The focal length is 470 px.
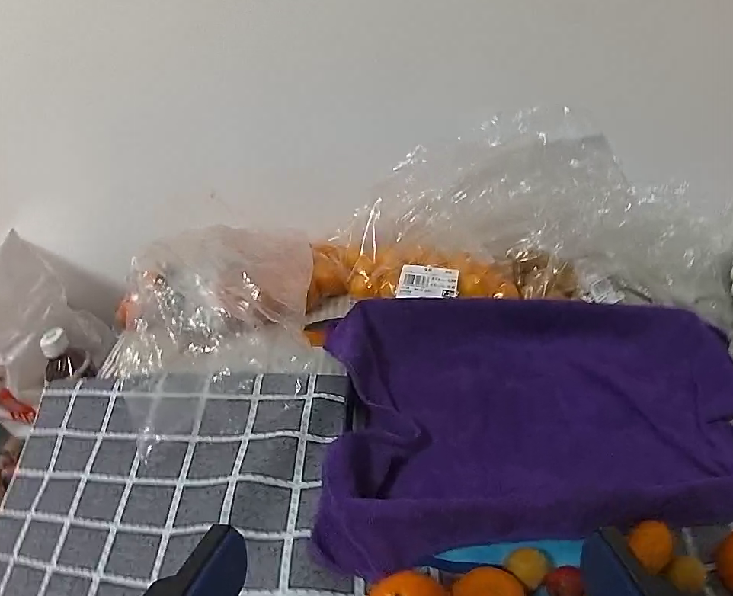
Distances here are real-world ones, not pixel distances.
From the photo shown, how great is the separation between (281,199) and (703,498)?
0.490m

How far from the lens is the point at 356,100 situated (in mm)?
470

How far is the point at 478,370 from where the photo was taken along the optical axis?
0.363m

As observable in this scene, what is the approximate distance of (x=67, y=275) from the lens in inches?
22.28

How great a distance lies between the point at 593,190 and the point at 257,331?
377mm

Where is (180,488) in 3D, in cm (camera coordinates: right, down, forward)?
(-12.9, 12.1, 27.9)

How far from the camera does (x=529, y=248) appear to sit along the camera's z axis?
47.6 cm

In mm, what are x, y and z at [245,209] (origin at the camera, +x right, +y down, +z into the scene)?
(-140, -107, 530)

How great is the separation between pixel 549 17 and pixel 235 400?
0.486m

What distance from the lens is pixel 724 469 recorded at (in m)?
0.248

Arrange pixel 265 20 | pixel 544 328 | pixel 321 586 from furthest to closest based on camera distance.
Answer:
pixel 265 20, pixel 544 328, pixel 321 586

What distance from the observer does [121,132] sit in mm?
478

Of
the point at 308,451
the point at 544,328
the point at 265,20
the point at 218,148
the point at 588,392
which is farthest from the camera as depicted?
the point at 218,148

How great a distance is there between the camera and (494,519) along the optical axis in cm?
22.3

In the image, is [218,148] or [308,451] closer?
[308,451]

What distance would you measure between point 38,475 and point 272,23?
469mm

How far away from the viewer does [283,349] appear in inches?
15.24

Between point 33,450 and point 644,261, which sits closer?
point 33,450

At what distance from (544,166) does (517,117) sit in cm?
6.2

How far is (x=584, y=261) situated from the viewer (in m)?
0.441

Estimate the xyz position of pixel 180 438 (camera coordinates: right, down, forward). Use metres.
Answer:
(-0.140, 0.097, 0.317)

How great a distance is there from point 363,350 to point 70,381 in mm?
270

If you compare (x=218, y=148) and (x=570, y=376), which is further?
(x=218, y=148)
